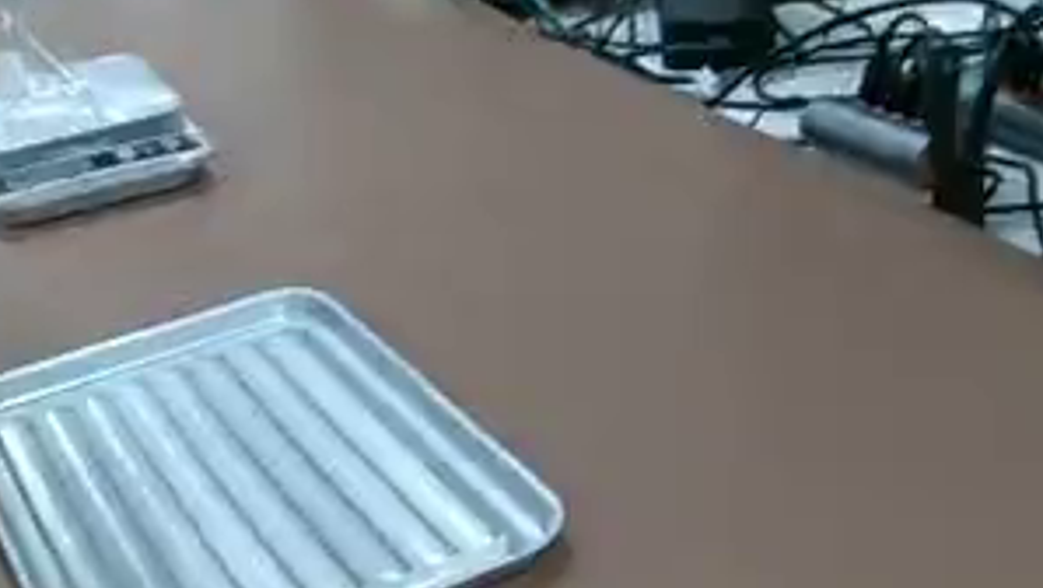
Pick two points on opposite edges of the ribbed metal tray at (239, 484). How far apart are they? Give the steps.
True size ≈ 19.7 cm
Edges: (16, 569), (441, 396)
Size in pixels = √((441 - 16)² + (569 - 396)²) = 459 px
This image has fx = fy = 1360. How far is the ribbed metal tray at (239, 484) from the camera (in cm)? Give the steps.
Distance = focal length × true size / size in pixels = 1360 × 19.7 / 459 = 58.4 cm
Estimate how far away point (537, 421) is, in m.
0.604
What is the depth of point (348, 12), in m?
1.168
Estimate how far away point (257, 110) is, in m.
0.983
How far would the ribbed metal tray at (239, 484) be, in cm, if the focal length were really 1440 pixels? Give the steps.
Distance = focal length × true size / size in pixels = 1440 × 19.7 / 459 = 61.8 cm
